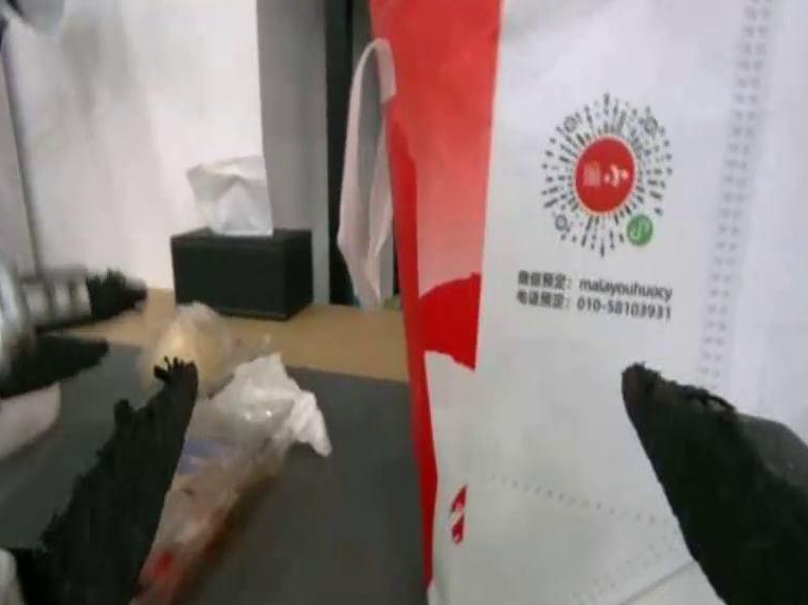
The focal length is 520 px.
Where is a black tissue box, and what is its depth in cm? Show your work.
Location: (249, 276)
Edge pixels: (174, 275), (311, 275)
Apparent size = 311 - 174 = 137 px
Physical size ≈ 22.7 cm
Depth = focal length · physical size / apparent size = 520 · 22.7 / 137 = 86.2 cm
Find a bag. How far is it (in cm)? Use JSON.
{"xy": [633, 178], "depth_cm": 19.3}
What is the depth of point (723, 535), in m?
0.090
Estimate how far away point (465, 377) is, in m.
0.233
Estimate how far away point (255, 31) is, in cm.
84.5
